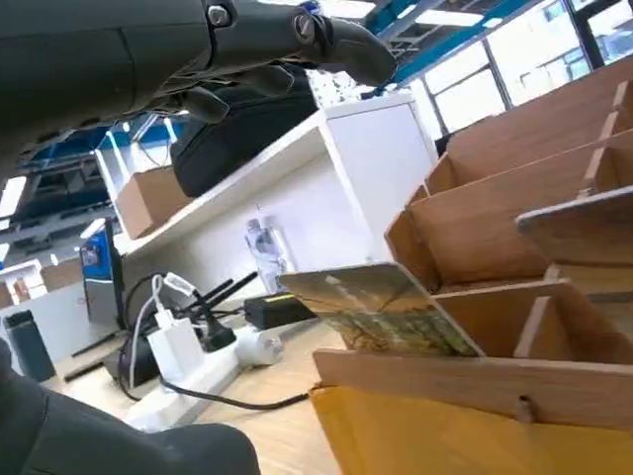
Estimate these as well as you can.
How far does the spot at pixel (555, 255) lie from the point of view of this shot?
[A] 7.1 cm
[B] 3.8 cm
A
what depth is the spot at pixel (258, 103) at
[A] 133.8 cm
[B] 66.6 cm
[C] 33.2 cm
B
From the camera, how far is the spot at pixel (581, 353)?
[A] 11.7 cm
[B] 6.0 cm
A
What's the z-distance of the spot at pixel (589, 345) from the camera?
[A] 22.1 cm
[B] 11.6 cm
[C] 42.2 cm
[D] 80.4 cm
B
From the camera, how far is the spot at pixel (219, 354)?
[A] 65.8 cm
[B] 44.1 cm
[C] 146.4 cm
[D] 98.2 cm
B
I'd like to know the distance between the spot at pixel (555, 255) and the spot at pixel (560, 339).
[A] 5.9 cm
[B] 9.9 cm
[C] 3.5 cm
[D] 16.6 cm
A
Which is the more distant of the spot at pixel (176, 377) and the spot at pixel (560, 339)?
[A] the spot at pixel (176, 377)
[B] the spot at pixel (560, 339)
A
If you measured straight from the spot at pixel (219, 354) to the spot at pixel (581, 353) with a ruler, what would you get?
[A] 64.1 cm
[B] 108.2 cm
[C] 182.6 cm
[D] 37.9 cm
D
